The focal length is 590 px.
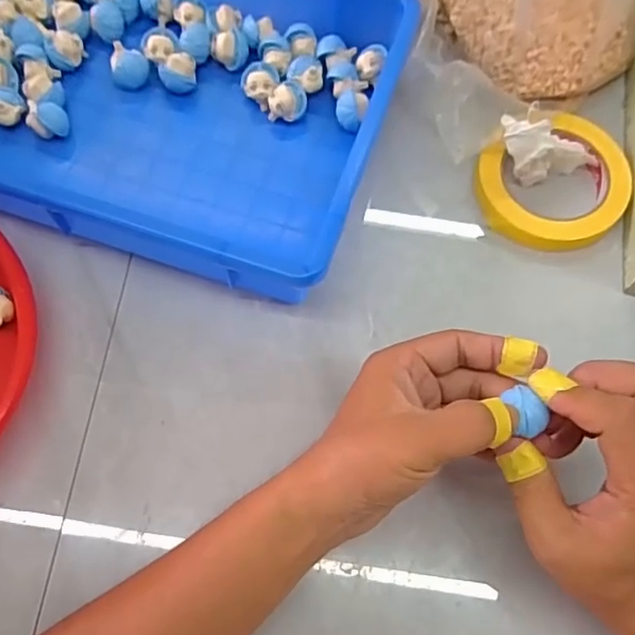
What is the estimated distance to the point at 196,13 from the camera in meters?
0.508

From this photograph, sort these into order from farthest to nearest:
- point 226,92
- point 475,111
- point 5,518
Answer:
point 226,92
point 475,111
point 5,518

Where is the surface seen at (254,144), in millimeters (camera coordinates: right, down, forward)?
(-49, -126, 490)

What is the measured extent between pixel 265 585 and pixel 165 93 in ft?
1.272

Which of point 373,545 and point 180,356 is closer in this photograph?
point 373,545

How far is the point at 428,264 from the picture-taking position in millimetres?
447

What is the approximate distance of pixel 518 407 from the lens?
0.298m

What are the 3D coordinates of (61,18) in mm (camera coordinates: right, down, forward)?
(-196, -220, 501)

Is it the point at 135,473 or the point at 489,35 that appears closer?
the point at 135,473

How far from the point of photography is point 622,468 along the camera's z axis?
0.273m

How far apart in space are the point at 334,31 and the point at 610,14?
202 mm

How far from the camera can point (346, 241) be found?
17.73 inches

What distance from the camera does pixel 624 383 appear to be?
293mm

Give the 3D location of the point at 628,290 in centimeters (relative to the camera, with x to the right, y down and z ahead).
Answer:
(22.2, -1.4, 44.0)

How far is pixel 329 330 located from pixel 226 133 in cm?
18.4

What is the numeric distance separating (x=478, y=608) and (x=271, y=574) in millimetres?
139

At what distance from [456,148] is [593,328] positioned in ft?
0.532

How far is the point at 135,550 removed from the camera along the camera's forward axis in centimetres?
34.6

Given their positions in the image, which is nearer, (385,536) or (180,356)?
(385,536)

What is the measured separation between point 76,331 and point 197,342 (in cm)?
8.5

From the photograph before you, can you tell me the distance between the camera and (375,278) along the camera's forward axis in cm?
44.2

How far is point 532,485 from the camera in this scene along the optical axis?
300mm

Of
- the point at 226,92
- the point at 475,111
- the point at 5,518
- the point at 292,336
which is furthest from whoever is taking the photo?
the point at 226,92
